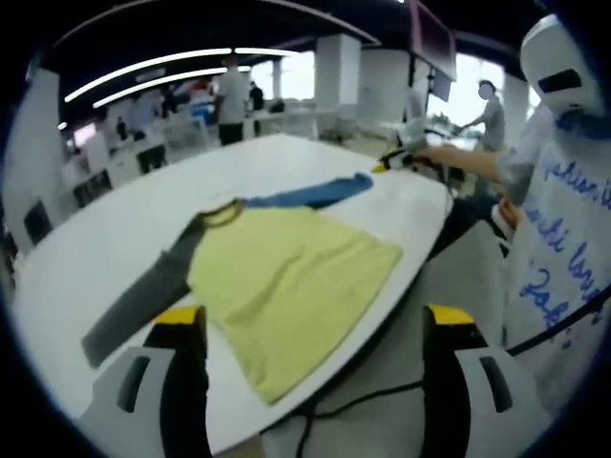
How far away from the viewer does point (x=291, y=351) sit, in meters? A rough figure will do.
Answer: 0.24
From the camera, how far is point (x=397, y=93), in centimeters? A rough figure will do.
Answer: 356
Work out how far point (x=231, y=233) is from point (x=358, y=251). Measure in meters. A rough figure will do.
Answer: 0.29
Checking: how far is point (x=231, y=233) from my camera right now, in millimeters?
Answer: 443
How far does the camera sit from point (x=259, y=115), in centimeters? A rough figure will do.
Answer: 251
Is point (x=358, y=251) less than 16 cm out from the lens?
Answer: no
